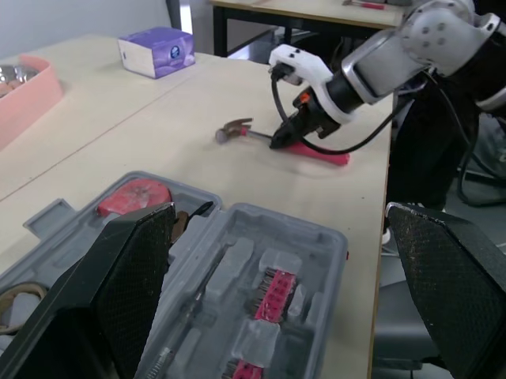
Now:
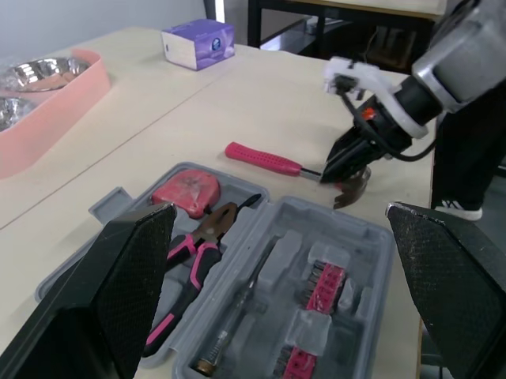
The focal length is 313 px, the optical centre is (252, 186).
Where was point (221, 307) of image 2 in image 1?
[165, 322]
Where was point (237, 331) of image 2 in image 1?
[181, 346]
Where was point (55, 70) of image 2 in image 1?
[2, 78]
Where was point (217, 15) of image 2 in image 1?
[182, 24]
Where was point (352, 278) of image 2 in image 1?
[303, 284]
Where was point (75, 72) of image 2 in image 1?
[22, 80]
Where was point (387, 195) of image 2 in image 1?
[342, 198]
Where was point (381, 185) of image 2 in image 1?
[337, 188]
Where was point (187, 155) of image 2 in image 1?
[140, 164]
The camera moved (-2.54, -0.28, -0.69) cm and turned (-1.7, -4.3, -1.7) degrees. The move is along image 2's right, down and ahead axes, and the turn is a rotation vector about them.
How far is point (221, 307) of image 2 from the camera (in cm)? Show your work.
Same point in image 1: (165, 322)
Lens distortion: small
Without the rotation = (165, 322) rotated by (1.7, 4.3, 1.7) degrees = (187, 307)
Parallax in x = 187 - 221 = -34 px
Pixels from centre = 187 - 252 = -65 px
Depth = (focal length * move right - pixels from centre * move ahead) / parallax = (313 * (-2.54) - (-65) * (-0.69)) / (-34) = (-795.02 - 44.85) / (-34) = -839.87 / (-34) = 24.7 cm
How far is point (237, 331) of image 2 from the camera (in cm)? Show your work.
Same point in image 1: (181, 346)
Lens distortion: small
Without the rotation = (181, 346) rotated by (1.7, 4.3, 1.7) degrees = (202, 331)
Parallax in x = 202 - 237 = -35 px
Pixels from centre = 202 - 252 = -50 px
Depth = (focal length * move right - pixels from centre * move ahead) / parallax = (313 * (-2.54) - (-50) * (-0.69)) / (-35) = (-795.02 - 34.5) / (-35) = -829.52 / (-35) = 23.7 cm
